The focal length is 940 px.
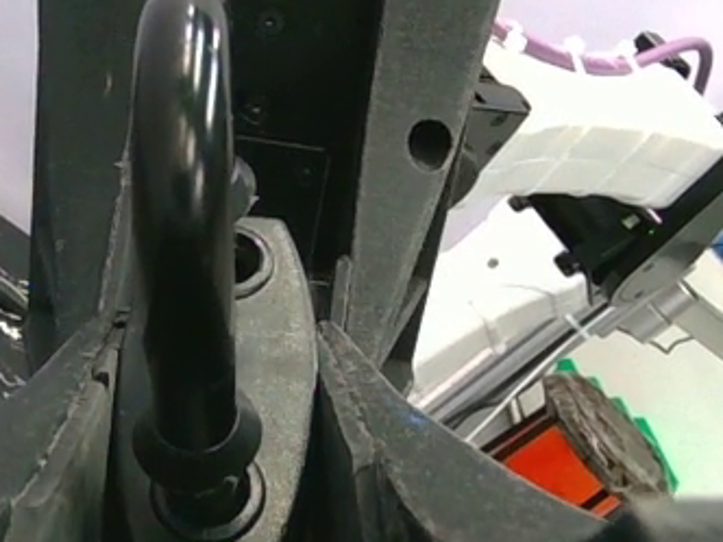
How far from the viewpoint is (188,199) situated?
84 mm

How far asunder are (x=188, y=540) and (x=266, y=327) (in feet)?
0.094

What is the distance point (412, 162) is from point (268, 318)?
2.24 inches

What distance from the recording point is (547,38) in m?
0.740

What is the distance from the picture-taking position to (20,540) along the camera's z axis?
0.244 feet

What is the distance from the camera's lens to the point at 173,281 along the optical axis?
0.087 meters

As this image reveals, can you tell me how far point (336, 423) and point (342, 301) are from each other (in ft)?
0.180

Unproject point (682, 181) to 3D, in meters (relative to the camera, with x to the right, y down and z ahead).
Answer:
(0.156, -0.045, 0.487)

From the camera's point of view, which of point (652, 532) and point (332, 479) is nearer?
point (652, 532)

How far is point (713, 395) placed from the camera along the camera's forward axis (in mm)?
2820

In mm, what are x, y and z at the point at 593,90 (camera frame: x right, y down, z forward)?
(96, -76, 408)

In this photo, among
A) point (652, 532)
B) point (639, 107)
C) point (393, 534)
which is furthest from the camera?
point (639, 107)

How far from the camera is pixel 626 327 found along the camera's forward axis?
871 mm

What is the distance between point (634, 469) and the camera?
6.624 feet

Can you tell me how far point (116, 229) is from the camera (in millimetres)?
157

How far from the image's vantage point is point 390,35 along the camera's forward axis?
0.167 m

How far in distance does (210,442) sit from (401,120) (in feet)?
0.279

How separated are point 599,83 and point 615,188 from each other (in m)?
0.060

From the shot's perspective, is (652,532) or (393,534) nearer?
(652,532)

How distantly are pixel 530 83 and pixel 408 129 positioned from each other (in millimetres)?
216

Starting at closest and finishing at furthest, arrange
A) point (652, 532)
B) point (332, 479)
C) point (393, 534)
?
point (652, 532) < point (393, 534) < point (332, 479)

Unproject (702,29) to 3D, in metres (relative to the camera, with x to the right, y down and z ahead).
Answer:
(0.255, -0.185, 0.745)
